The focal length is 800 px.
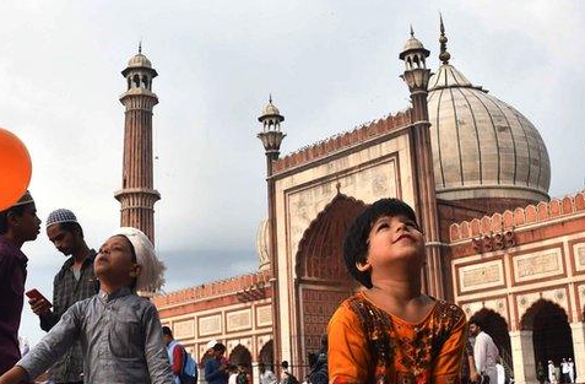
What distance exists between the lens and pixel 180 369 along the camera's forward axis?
17.9 ft

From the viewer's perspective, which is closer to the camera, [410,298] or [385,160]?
[410,298]

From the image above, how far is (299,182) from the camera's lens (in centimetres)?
2692

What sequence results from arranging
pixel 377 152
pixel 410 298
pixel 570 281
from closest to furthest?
pixel 410 298 → pixel 570 281 → pixel 377 152

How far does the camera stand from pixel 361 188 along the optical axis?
81.2 feet

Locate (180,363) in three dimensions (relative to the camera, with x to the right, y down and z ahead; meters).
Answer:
(-0.71, 1.09, 5.15)

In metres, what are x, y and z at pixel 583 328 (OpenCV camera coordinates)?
(7.24, 3.39, 20.09)

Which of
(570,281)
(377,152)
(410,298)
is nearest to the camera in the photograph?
(410,298)

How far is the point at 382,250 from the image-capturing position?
186 centimetres

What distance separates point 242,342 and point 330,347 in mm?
28396

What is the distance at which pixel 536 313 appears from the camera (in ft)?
76.8

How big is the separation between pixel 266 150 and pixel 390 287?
2659 centimetres

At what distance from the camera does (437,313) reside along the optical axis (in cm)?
181

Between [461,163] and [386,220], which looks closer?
[386,220]

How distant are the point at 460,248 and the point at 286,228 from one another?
6.36m

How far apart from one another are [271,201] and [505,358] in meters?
9.23

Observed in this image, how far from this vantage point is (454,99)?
3017cm

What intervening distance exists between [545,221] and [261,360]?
38.7ft

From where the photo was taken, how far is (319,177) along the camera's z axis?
86.3 ft

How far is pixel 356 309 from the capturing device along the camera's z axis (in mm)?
1726

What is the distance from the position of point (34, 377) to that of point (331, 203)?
23.1 meters

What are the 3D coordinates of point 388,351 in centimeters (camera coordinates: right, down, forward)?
(21, 34, 174)

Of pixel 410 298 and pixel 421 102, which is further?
pixel 421 102
